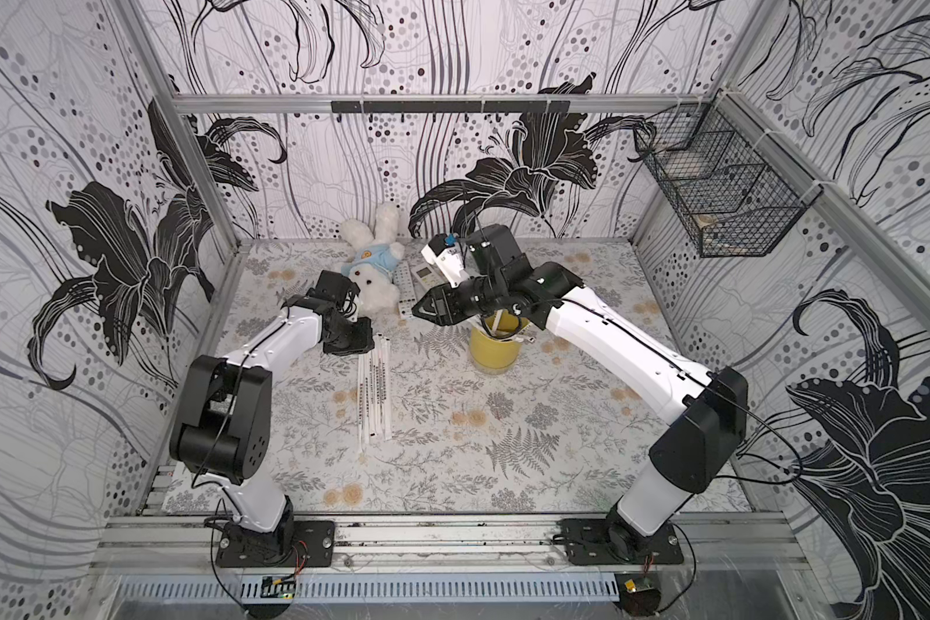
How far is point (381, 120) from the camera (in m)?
0.995
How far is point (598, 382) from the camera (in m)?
0.956
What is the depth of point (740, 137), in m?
0.843
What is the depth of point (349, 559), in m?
0.739
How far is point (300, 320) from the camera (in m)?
0.632
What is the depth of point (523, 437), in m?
0.880
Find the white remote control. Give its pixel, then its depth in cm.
(402, 277), 113.1 cm
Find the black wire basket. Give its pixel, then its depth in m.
(724, 179), 0.910 m
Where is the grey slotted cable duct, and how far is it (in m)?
(569, 590), 0.713 m
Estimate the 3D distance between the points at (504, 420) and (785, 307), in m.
0.565
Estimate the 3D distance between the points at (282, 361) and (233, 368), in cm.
8.5
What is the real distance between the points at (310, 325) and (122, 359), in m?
0.447
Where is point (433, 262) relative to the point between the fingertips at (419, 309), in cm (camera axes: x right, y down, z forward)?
2.3, -8.3, -6.0
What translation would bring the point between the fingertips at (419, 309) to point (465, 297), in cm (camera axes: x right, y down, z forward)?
7.1, -2.6, -9.8
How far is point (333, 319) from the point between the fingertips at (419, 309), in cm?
15.4
